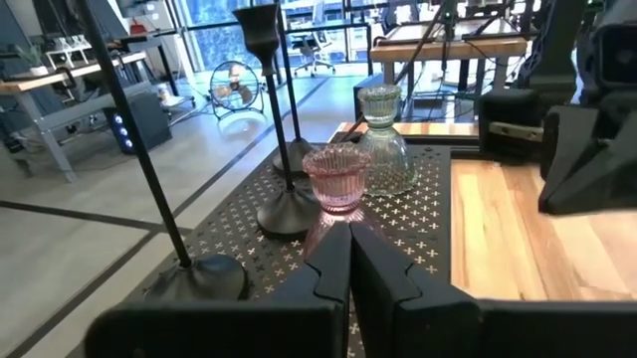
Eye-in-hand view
**Question:** I'd like the distance from the camera to the surface at (598,163). Report lengths in m. Leave out the unit.
**Answer:** 0.19

**Question:** Is the surface at (556,175) farther from the camera than the surface at (95,173), or is it the other way around?
**Answer:** surface at (95,173)

**Question:** please estimate depth for the surface at (18,168)
Report lengths in m. Leave out the unit.
**Answer:** 3.12

**Question:** distance camera the surface at (152,108)
Report lengths in m. Leave out the unit.
**Answer:** 3.16

**Question:** Work out how far the surface at (59,143) is from the camera's viewpoint. Report lengths in m. Leave out the unit.
**Answer:** 2.92

**Question:** is the surface at (580,153) further away than 0.11 m from cam
True or false?
**Answer:** true

**Question:** From the surface at (580,153), how far is the surface at (598,163) in m? Leave out the unit.
**Answer:** 0.01

